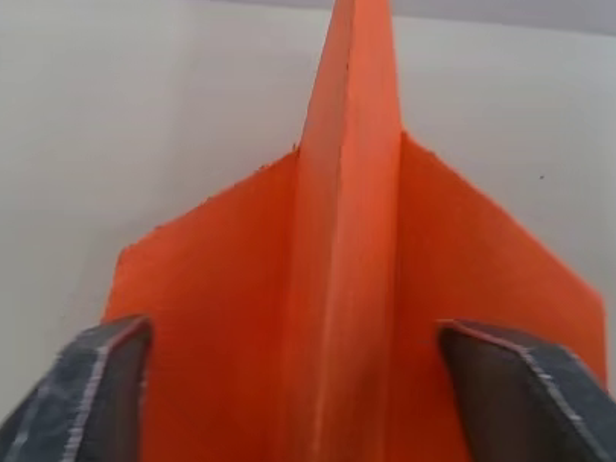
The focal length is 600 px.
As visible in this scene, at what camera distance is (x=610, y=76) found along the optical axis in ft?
0.481

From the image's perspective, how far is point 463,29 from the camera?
0.477 feet

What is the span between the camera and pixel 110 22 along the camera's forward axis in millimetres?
136

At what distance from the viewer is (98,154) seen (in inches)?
4.83

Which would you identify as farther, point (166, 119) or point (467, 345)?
point (166, 119)

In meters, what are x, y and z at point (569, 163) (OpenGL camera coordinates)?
(0.057, 0.015, -0.136)

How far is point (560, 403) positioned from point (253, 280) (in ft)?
0.167

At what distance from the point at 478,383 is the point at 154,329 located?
0.050 meters

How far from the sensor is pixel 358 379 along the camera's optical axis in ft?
0.289

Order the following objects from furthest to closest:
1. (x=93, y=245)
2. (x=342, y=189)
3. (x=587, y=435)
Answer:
(x=93, y=245)
(x=342, y=189)
(x=587, y=435)

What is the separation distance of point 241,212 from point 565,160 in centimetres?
7.3

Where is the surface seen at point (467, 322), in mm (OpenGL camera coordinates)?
(25, -15, -97)

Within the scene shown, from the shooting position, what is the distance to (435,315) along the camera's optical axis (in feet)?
0.342

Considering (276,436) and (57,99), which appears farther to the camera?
(57,99)

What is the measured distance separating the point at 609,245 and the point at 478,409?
63mm

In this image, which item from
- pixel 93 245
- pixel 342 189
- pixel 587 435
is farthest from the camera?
pixel 93 245

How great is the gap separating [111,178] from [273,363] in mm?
54

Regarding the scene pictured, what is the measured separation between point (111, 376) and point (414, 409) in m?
0.049

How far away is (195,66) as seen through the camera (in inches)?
5.28

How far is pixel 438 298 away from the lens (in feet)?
0.346

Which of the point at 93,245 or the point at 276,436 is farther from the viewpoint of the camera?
the point at 93,245

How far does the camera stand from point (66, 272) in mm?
112

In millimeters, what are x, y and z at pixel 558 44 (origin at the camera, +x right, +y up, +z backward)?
(59, 44, -148)
